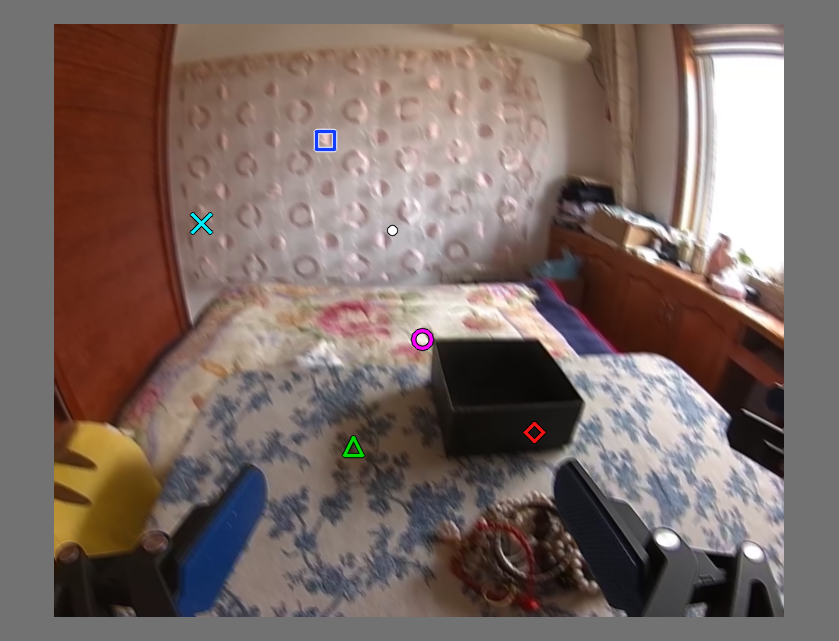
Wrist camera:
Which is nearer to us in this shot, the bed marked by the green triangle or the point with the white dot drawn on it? bed marked by the green triangle
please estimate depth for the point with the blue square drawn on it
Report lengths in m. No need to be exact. 1.84
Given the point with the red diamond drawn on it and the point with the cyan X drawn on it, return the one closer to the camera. point with the red diamond drawn on it
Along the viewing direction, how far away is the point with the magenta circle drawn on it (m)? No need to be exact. 1.14
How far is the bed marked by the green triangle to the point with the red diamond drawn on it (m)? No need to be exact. 0.17
